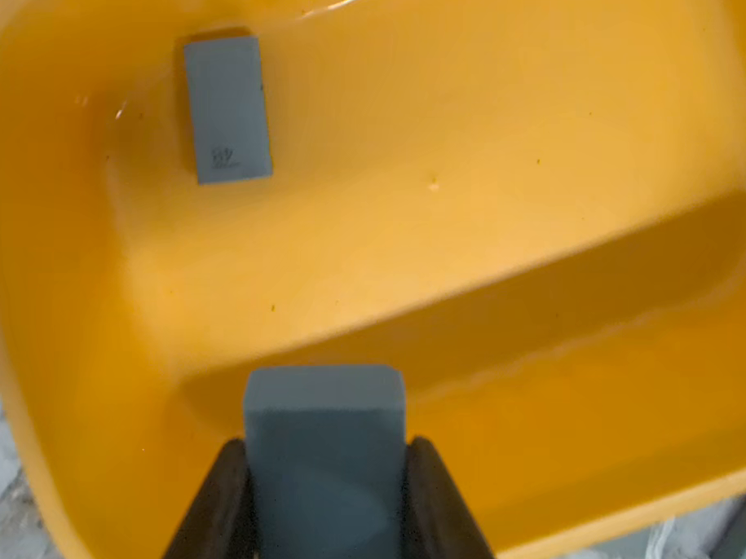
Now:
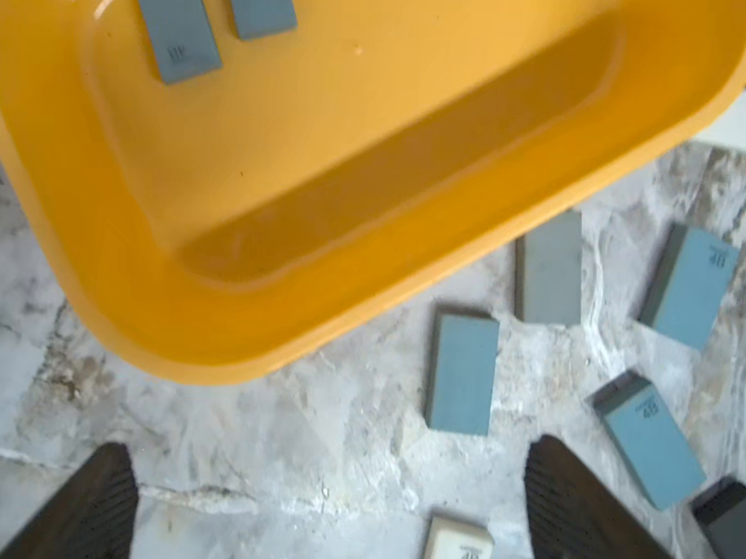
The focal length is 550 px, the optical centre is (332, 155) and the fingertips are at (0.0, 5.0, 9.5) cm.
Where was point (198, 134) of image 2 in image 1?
[230, 251]
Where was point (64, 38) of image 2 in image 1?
[79, 127]
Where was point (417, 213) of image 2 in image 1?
[474, 399]
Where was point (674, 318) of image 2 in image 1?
out of view
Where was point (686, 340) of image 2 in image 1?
out of view
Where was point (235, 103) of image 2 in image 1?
[280, 222]
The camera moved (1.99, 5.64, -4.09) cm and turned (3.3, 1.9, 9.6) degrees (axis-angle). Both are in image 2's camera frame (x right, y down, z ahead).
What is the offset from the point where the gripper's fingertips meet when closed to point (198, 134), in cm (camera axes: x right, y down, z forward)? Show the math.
Match in image 1: (230, 251)
Lens distortion: small
Corrected for the turn = (230, 251) rotated by (-3.3, -1.9, -9.6) degrees = (230, 302)
Parallax in y = 302 - 134 = 168 px
Pixels from centre = 302 - 155 = 147 px
Depth = (focal length * move down - pixels from centre * move ahead) / parallax = (550 * 5.64 - 147 * (-4.09)) / 168 = (3102 - (-601.23)) / 168 = 3703.23 / 168 = 22.0 cm
Right of the camera = (x - centre x) * depth / focal length = (198 - 332) * 22.0 / 550 = -5.4 cm
Down from the camera = (y - centre y) * depth / focal length = (134 - 155) * 22.0 / 550 = -0.8 cm
Offset = (right, down, depth) - fingertips = (-5.4, -0.8, 22.0) - (0.0, 5.0, 9.5) = (-5.4, -5.8, 12.5) cm
Between the fingers? no
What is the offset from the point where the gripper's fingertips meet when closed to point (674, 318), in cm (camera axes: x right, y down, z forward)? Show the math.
Match in image 1: out of view, so can't triangulate
Estimated depth ~ 22.7 cm
Right of the camera ~ 14.2 cm
Down from the camera ~ 6.3 cm
Offset = (right, down, depth) - fingertips = (14.2, 6.3, 22.7) - (0.0, 5.0, 9.5) = (14.2, 1.3, 13.2) cm
Between the fingers? no
